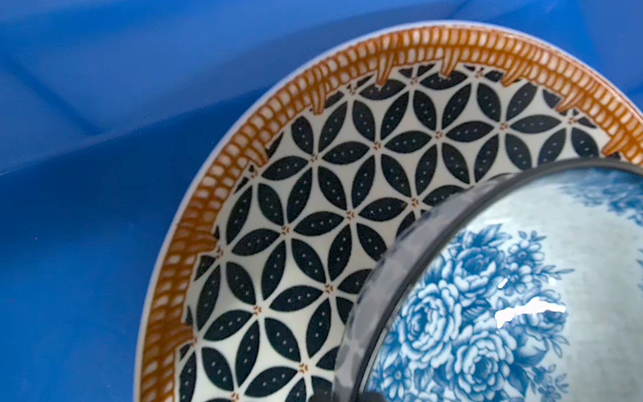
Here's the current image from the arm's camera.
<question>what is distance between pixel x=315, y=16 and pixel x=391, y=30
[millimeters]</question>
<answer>24 millimeters.</answer>
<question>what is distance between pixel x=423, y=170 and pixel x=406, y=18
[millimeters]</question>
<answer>54 millimeters.</answer>
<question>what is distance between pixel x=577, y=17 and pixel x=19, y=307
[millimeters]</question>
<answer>280 millimeters.</answer>
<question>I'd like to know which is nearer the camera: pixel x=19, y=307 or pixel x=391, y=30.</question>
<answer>Pixel x=391, y=30.</answer>
